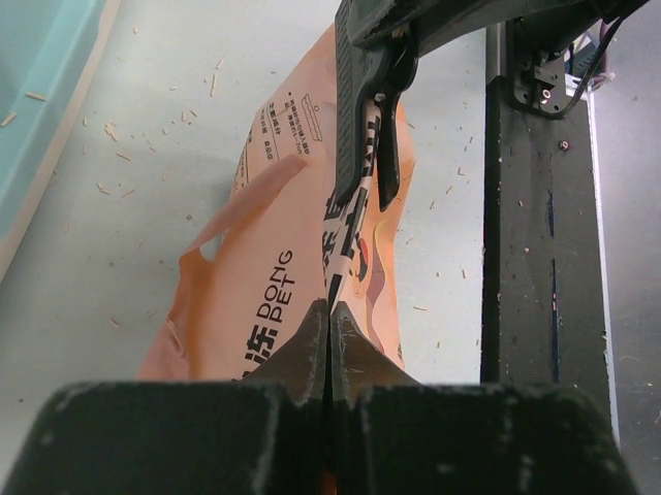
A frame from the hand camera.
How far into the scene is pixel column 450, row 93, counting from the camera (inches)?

Depth: 15.5 inches.

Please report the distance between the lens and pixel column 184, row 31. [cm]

Around 31.9 centimetres.

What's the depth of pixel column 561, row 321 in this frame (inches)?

Close to 14.4 inches.

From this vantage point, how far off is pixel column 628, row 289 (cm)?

Around 40.2 centimetres.

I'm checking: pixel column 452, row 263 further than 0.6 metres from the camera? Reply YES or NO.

NO

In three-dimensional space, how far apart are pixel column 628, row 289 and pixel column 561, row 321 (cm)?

Close to 9.9 centimetres.

